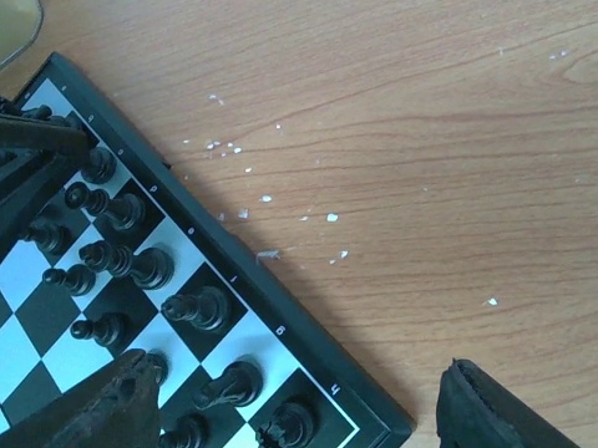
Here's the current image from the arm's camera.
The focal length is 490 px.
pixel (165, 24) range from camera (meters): 0.281
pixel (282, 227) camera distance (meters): 0.230
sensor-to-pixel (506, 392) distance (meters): 0.076
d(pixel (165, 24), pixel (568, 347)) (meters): 0.262
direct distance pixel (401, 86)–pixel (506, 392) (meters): 0.174
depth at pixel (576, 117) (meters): 0.196
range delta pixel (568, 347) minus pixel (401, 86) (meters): -0.043
